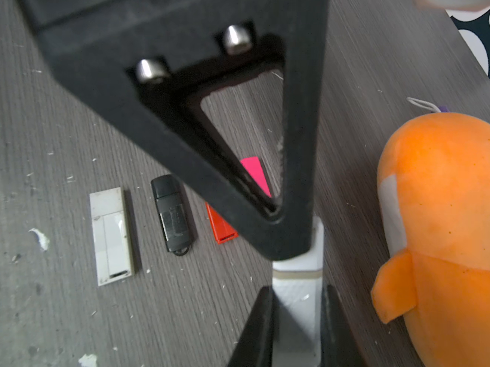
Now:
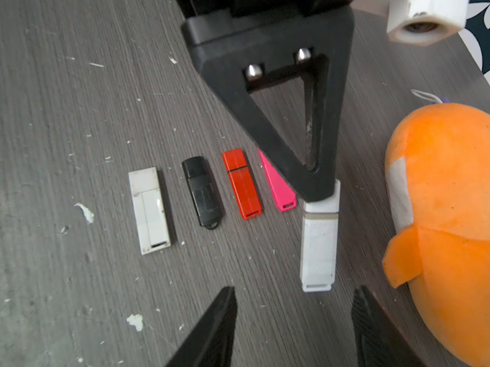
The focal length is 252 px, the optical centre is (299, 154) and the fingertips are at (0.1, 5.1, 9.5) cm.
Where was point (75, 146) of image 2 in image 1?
[34, 165]
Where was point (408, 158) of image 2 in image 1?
[399, 176]
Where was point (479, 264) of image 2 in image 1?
[482, 297]
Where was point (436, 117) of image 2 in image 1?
[431, 129]
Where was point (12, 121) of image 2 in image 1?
out of view
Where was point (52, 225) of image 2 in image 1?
[2, 254]
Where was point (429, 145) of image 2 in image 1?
[422, 161]
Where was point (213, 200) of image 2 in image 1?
[184, 223]
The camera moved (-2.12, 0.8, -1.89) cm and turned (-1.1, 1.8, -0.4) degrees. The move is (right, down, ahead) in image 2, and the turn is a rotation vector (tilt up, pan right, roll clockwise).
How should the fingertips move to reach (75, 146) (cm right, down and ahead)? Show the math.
Same point in image 1: (34, 165)
Lens distortion: small
Corrected for the turn = (34, 165) rotated by (1.1, -1.8, 0.4) degrees = (17, 159)
Parallax in x = 17 − 75 = -58 px
Pixels from centre = 17 − 299 = -282 px
Depth = (focal length × move right − pixels from centre × move ahead) / parallax = (252 × (-2.12) − (-282) × (-1.89)) / (-58) = (-534.24 − 532.98) / (-58) = -1067.22 / (-58) = 18.4 cm
Right of the camera = (x − centre x) × depth / focal length = (75 − 299) × 18.4 / 252 = -16.4 cm
Down from the camera = (y − centre y) × depth / focal length = (146 − 154) × 18.4 / 252 = -0.6 cm
From the fingertips = (right, down, depth) − fingertips = (-16.4, -0.6, 18.4) − (0.1, 5.1, 9.5) = (-16.5, -5.7, 8.9) cm
Between the fingers? no
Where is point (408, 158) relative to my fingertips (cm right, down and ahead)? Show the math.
Same point in image 1: (399, 176)
Lens distortion: small
Corrected for the turn = (399, 176) rotated by (1.1, -1.8, 0.4) degrees = (390, 172)
Parallax in x = 390 − 408 = -18 px
Pixels from centre = 390 − 299 = 91 px
Depth = (focal length × move right − pixels from centre × move ahead) / parallax = (252 × (-2.12) − 91 × (-1.89)) / (-18) = (-534.24 − (-171.99)) / (-18) = -362.25 / (-18) = 20.1 cm
Right of the camera = (x − centre x) × depth / focal length = (408 − 299) × 20.1 / 252 = 8.7 cm
Down from the camera = (y − centre y) × depth / focal length = (158 − 154) × 20.1 / 252 = 0.3 cm
From the fingertips = (right, down, depth) − fingertips = (8.7, 0.3, 20.1) − (0.1, 5.1, 9.5) = (8.6, -4.8, 10.6) cm
Between the fingers? no
